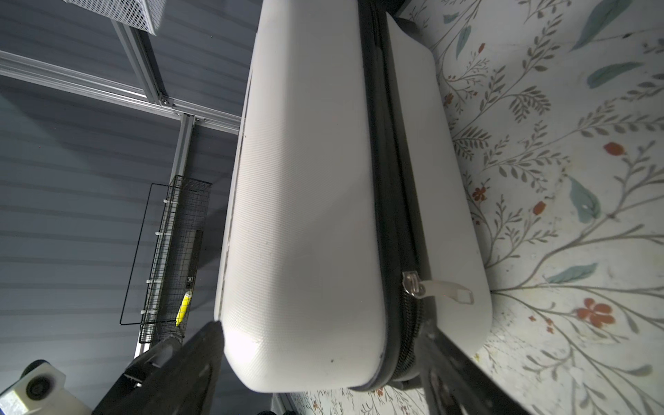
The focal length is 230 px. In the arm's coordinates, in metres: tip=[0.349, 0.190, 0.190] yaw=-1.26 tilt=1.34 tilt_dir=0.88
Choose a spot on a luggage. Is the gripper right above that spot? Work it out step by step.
Luggage: pixel (349, 222)
Going straight down, the gripper lands at: (554, 333)
Error right in the image ≈ -0.010 m
Error up in the image ≈ 0.056 m
Image right, in the arm's axes = (cos(yaw), sin(yaw)) = (cos(-1.26), sin(-1.26)) = (0.306, -0.952)
Image up, in the arm's axes = (-sin(yaw), cos(yaw)) = (0.952, 0.306)
Move = error right × image right + error up × image up = -0.010 × (0.306, -0.952) + 0.056 × (0.952, 0.306) = (0.050, 0.027) m
Target = tip + move = (0.349, 0.190) + (0.050, 0.027) = (0.399, 0.217) m
Distance to move = √(0.050² + 0.027²) = 0.057 m
Lined up (within 0.02 m)? 0.057 ≥ 0.02, so no
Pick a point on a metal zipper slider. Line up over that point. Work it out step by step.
Metal zipper slider: pixel (420, 288)
Going straight down, the gripper lands at: (554, 333)
Error right in the image ≈ -0.011 m
Error up in the image ≈ 0.024 m
Image right, in the arm's axes = (cos(yaw), sin(yaw)) = (cos(-1.26), sin(-1.26)) = (0.306, -0.952)
Image up, in the arm's axes = (-sin(yaw), cos(yaw)) = (0.952, 0.306)
Move = error right × image right + error up × image up = -0.011 × (0.306, -0.952) + 0.024 × (0.952, 0.306) = (0.019, 0.018) m
Target = tip + move = (0.349, 0.190) + (0.019, 0.018) = (0.368, 0.208) m
Distance to move = √(0.019² + 0.018²) = 0.026 m
Already lined up (within 0.02 m)? 0.026 ≥ 0.02, so no
